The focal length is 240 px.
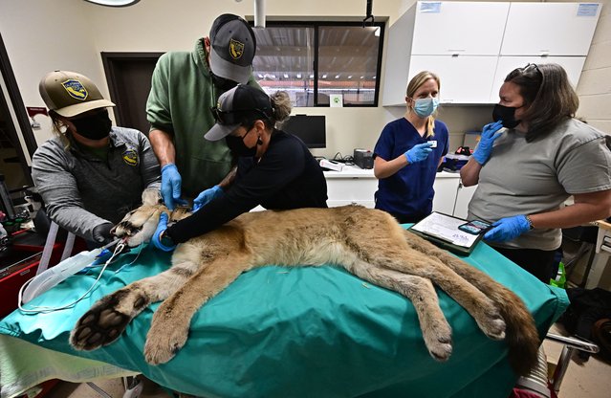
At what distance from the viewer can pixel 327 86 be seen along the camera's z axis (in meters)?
4.45

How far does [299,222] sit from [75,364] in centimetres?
123

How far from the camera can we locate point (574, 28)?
3129 millimetres

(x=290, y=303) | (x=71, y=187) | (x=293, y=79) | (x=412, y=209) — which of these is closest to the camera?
(x=290, y=303)

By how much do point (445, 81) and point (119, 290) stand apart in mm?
4140

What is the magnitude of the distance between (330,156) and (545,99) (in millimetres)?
3395

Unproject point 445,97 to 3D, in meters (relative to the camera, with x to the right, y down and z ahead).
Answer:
(2.02, -1.47, 3.45)

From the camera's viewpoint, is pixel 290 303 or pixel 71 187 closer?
pixel 290 303

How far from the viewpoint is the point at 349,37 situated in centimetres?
423

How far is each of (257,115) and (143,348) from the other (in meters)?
1.13

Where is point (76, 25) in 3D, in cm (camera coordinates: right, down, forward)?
(-342, -260, 358)

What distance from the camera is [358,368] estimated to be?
94 cm

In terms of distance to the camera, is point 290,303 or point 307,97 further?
point 307,97

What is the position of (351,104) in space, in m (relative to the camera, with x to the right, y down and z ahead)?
(0.84, -1.73, 4.38)

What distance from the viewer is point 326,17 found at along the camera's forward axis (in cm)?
385

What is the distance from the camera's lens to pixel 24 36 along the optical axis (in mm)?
2830

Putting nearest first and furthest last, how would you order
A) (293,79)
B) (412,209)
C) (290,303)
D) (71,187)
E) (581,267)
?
(290,303) < (71,187) < (412,209) < (581,267) < (293,79)

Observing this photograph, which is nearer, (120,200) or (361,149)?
(120,200)

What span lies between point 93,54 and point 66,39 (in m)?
0.50

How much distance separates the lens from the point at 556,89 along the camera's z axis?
1.30 metres

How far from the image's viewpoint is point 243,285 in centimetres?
118

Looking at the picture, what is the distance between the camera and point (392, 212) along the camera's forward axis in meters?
2.06

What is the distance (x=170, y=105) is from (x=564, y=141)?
2326 mm
